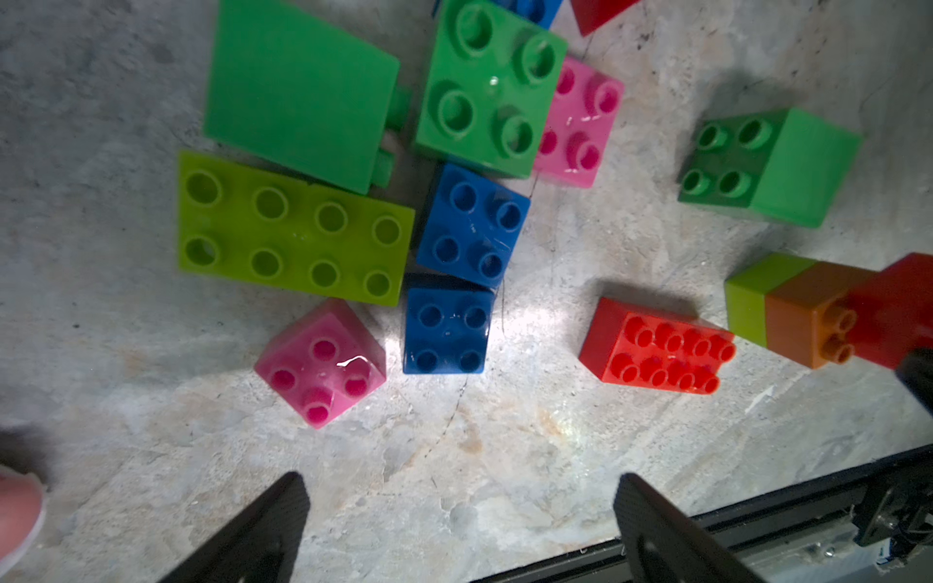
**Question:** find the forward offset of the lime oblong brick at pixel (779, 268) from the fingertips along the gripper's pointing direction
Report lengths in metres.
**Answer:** 0.087

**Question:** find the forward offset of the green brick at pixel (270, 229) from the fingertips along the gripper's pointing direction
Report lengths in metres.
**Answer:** 0.030

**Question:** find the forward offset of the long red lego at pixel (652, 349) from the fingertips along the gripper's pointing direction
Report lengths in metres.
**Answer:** 0.060

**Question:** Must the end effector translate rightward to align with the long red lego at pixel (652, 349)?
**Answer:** Yes

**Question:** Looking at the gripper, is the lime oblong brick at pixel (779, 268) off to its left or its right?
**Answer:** right

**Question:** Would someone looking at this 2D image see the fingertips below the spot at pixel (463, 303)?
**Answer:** Yes

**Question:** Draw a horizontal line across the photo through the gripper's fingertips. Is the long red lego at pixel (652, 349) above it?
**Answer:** Yes

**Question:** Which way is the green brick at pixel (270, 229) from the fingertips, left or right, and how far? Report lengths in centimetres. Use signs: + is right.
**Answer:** -5.5

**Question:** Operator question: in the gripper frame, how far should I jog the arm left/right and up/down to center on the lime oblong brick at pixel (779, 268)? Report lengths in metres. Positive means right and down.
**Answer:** [0.156, -0.028]

